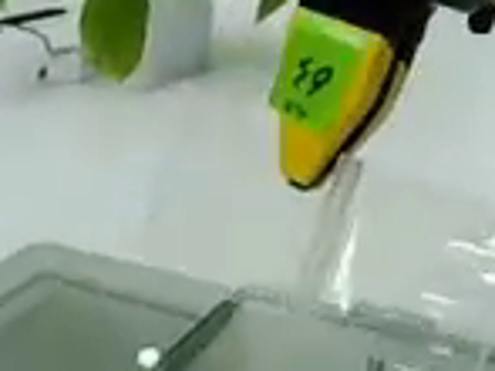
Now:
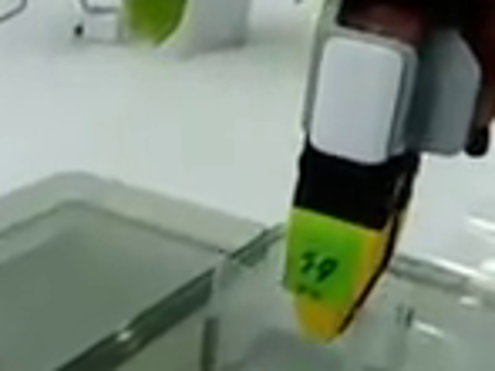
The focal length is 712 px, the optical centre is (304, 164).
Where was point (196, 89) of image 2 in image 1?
[161, 127]
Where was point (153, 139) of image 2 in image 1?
[122, 188]
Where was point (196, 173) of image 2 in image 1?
[167, 221]
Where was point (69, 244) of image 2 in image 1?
[40, 322]
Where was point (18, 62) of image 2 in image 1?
out of view
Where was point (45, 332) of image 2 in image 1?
out of view
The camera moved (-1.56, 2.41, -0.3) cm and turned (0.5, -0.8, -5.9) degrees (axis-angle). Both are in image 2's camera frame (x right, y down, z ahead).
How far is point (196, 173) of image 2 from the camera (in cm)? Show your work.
Match in image 1: (167, 221)
Lens distortion: small
With the camera's turn undone = (167, 221) rotated by (-0.5, 0.8, 5.9) degrees = (172, 213)
Shift in y = 213 − 173 = 40 px
Pixels from centre = 213 − 164 = 49 px
Depth = (focal length × move down − pixels from centre × move ahead) / shift = (712 × 2.41 − 49 × (-0.3)) / 40 = (1715.92 − (-14.7)) / 40 = 1730.62 / 40 = 43.3 cm
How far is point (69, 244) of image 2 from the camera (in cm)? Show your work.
Match in image 1: (40, 322)
Lens distortion: too large to triangulate
Depth ≈ 28.9 cm
